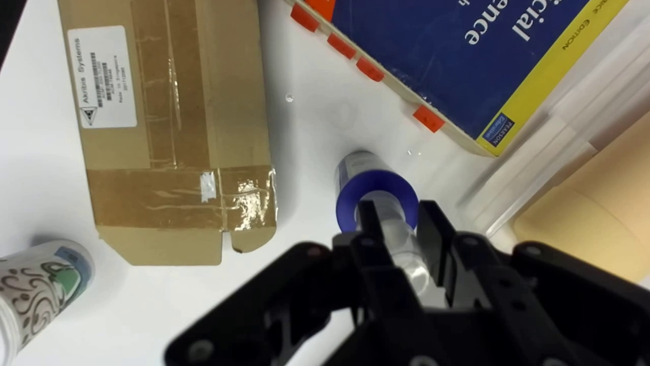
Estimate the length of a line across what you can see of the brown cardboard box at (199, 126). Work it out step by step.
Real span: about 15.1 cm
Edges: (81, 137), (265, 120)
Apparent span = sqrt((265 - 81)^2 + (137 - 120)^2) = 185 px
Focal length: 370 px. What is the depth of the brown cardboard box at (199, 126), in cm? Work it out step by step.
Distance from the camera = focal length * real span / apparent span = 370 * 15.1 / 185 = 30.2 cm
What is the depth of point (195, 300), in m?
0.380
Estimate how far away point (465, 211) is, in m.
0.370
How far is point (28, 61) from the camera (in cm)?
33.1
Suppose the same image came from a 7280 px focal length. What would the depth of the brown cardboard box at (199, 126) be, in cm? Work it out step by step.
Distance from the camera = focal length * real span / apparent span = 7280 * 15.1 / 185 = 594.2 cm
